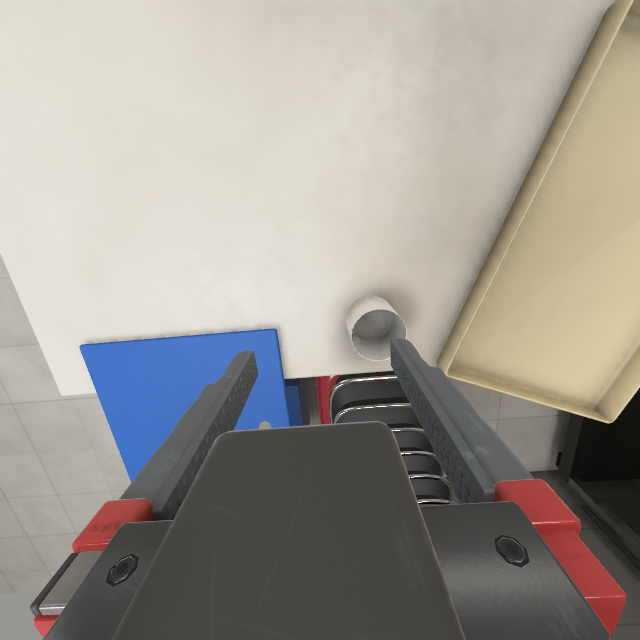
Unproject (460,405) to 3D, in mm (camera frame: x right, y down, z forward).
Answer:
(50, 31, 99)

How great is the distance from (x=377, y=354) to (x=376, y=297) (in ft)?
0.262

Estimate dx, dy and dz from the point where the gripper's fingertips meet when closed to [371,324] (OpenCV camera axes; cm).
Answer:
(7.4, -1.6, 24.0)

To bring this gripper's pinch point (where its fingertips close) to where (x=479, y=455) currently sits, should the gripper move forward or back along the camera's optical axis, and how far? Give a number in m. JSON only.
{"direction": "back", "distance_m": 0.090}

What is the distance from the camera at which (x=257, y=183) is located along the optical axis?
352 millimetres

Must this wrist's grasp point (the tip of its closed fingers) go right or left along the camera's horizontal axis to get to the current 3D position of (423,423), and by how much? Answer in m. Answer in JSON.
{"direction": "right", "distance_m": 0.039}

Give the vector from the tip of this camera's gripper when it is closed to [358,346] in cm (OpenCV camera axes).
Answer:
(5.0, 1.3, 20.6)

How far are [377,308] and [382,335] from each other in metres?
0.092

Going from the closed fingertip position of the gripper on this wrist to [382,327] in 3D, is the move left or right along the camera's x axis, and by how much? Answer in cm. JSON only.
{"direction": "right", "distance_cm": 9.1}

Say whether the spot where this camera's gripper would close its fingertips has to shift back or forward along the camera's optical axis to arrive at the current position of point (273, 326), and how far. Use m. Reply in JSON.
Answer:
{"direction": "forward", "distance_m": 0.244}

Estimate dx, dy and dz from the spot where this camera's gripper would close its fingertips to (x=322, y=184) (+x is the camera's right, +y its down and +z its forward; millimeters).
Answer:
(2, -196, 185)

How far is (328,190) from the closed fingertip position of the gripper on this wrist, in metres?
0.266

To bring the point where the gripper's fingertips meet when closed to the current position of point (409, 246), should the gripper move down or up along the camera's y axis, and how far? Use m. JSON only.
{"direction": "up", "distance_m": 0.123}

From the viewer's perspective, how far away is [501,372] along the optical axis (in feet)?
1.405

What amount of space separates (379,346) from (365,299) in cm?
6.9

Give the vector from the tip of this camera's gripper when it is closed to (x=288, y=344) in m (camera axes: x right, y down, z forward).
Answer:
(-0.050, 0.014, 0.252)

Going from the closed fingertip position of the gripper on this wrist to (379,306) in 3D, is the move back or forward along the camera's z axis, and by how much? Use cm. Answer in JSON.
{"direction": "forward", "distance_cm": 17.2}

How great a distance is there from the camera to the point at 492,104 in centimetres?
32.5

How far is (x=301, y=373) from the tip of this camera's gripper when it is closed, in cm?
27.6

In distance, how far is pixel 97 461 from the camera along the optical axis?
147.5 centimetres
